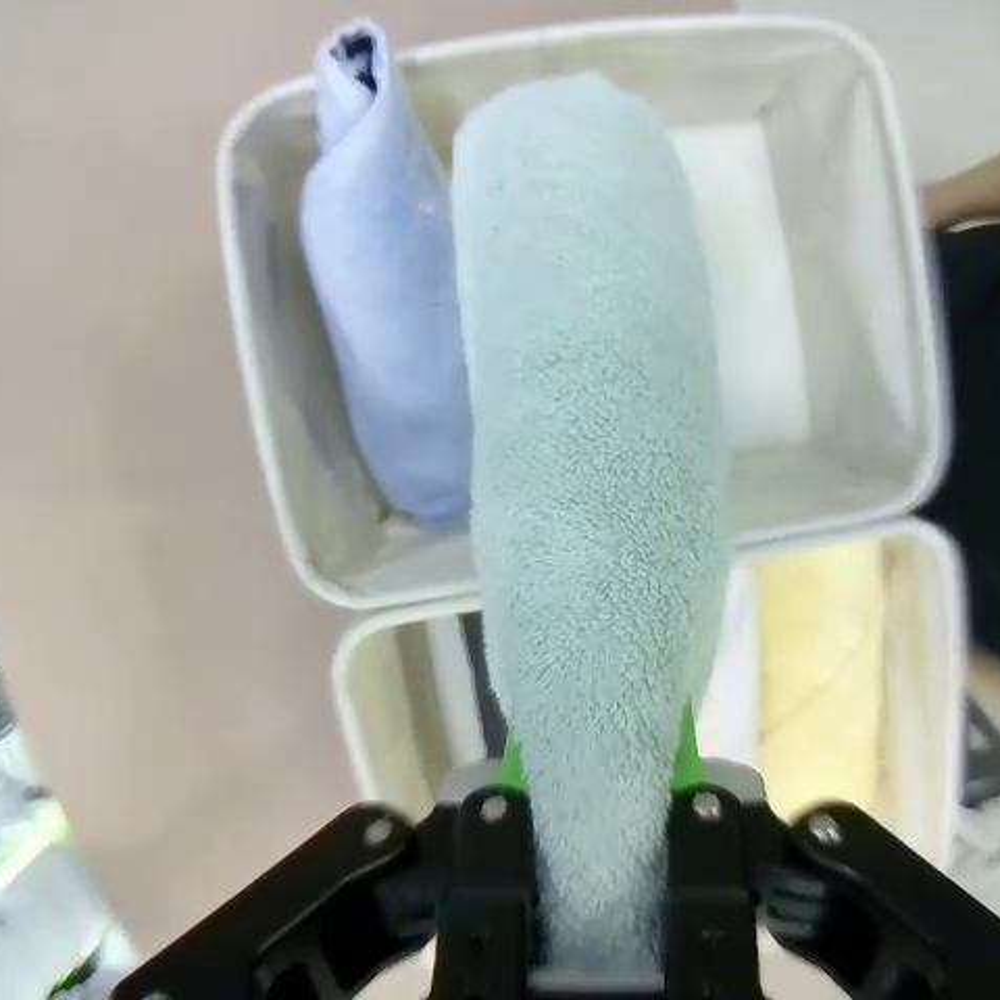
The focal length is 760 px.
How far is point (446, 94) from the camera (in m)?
0.29
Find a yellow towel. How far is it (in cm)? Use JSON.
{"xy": [826, 628], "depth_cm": 38.3}
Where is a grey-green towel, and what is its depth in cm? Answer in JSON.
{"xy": [596, 480], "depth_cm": 13.0}
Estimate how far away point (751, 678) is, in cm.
39.6
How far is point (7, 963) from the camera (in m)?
0.47
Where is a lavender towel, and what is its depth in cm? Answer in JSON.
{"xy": [388, 355], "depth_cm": 30.9}
